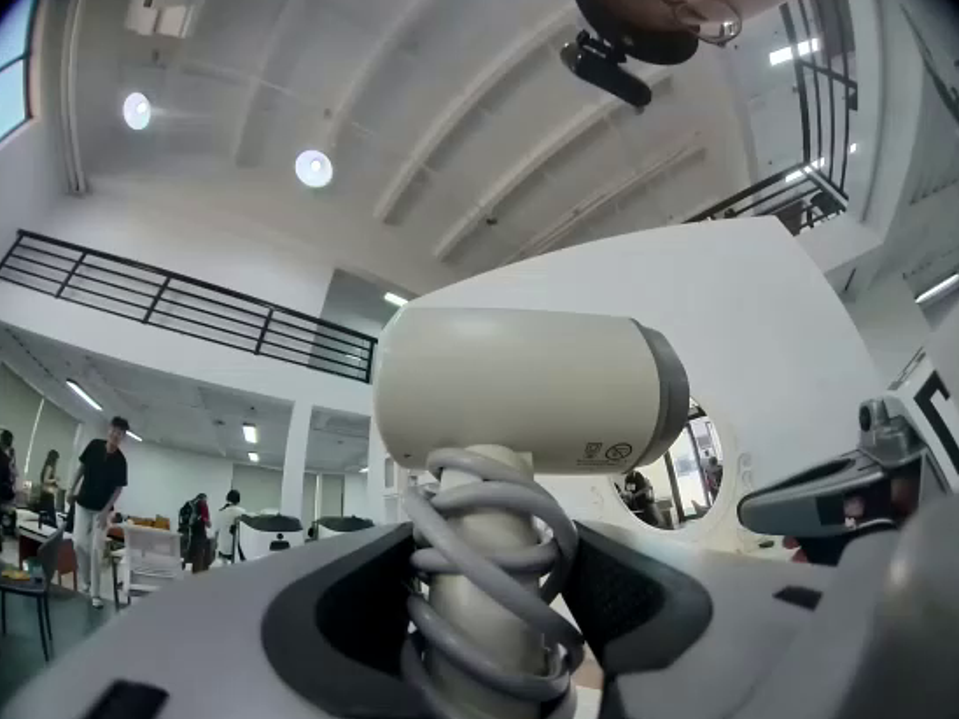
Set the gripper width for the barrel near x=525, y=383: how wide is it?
Just about 5.2cm.
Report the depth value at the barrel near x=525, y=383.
Looks like 7.8cm.
